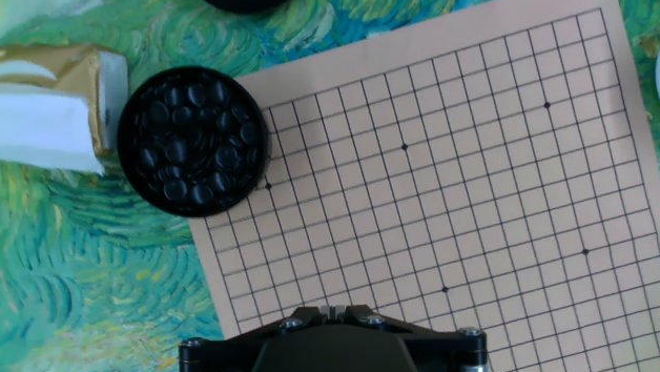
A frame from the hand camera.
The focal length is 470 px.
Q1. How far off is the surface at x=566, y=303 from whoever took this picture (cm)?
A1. 45.1

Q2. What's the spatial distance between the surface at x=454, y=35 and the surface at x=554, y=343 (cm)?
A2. 30.8

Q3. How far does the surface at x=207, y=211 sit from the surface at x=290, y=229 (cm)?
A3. 8.2

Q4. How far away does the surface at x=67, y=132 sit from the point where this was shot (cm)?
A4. 41.0

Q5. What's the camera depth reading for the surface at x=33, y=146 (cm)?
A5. 41.9

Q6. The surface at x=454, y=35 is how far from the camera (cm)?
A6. 44.0

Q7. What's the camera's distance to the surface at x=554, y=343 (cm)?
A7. 45.5

